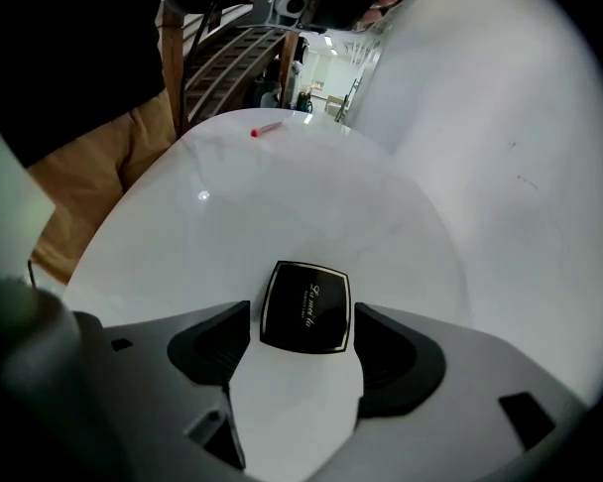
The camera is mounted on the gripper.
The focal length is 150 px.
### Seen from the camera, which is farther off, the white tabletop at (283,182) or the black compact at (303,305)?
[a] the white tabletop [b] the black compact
[a] the white tabletop

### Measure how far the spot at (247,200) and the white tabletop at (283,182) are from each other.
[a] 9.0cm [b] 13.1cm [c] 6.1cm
[c] 6.1cm

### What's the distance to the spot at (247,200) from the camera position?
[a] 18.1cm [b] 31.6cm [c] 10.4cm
[a] 18.1cm

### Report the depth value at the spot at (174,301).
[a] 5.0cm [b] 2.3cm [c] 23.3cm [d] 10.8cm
[d] 10.8cm

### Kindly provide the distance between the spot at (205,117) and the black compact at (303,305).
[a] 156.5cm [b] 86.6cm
[a] 156.5cm

